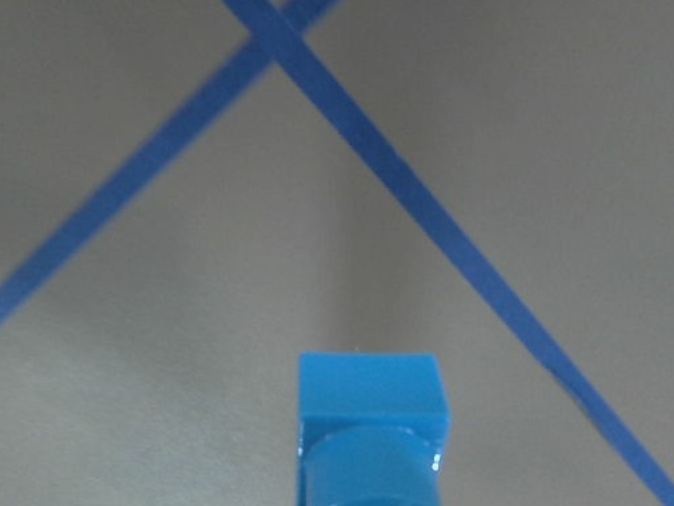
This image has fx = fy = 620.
the point at (129, 175) distance from lens - 20.1 centimetres.
range to the point at (570, 21) - 18.4 centimetres.
the point at (574, 489) distance to camera - 28.1 centimetres.
d(the point at (574, 489), the point at (292, 113)) - 21.0 centimetres.
range the point at (129, 175) to the point at (344, 127) - 7.2 centimetres.
sensor-to-point at (394, 124) distance - 19.7 centimetres.
